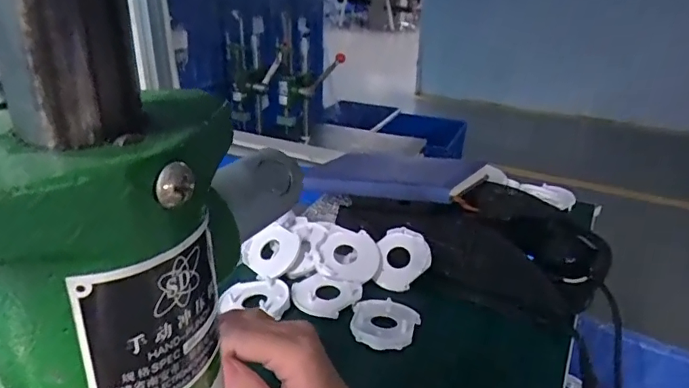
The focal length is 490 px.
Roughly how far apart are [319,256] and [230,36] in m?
1.185

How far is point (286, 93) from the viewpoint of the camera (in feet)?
4.977

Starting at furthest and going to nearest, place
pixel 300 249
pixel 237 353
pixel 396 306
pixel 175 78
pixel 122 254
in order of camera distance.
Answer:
pixel 175 78, pixel 300 249, pixel 396 306, pixel 237 353, pixel 122 254

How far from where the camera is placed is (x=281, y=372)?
0.257 meters

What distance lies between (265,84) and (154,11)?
59.9 centimetres

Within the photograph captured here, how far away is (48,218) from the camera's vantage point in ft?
0.244

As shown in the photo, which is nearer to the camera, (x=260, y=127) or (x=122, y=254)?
(x=122, y=254)

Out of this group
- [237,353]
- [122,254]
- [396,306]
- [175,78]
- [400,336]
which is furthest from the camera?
[175,78]

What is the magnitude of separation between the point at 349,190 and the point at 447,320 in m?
0.187

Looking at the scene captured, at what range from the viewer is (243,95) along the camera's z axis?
1.569m

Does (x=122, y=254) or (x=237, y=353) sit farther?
(x=237, y=353)

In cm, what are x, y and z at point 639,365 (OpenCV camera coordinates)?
(44.2, 25.8, 73.7)

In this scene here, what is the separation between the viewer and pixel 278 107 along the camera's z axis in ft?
5.125

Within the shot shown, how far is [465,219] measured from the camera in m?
0.536

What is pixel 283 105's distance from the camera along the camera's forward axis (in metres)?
1.550

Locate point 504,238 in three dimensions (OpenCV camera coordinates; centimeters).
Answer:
(17.8, 4.9, 54.5)

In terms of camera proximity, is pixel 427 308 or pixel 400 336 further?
pixel 427 308

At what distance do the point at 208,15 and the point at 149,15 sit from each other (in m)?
0.564

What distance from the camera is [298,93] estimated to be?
1.508m

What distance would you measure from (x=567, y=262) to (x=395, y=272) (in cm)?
19.4

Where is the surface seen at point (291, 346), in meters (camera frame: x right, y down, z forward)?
(-0.028, 0.081, 0.260)

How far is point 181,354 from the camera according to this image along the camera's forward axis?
102 mm

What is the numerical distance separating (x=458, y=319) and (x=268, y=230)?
22.2cm
